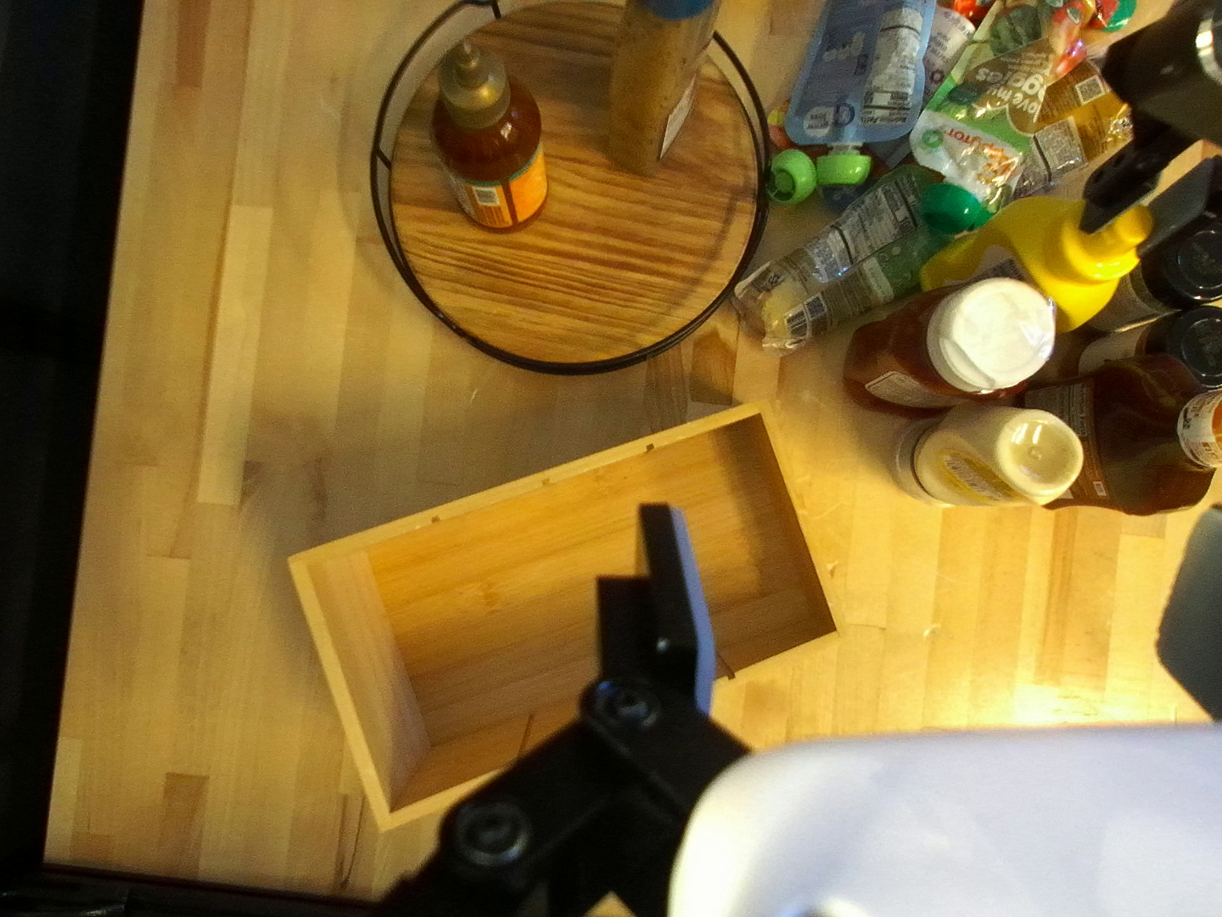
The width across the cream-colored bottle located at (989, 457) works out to 2 inches.
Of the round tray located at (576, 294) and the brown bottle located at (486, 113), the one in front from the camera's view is the brown bottle.
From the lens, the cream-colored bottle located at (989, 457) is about 17 inches away.
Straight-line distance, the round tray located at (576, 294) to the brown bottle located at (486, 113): 6 inches.
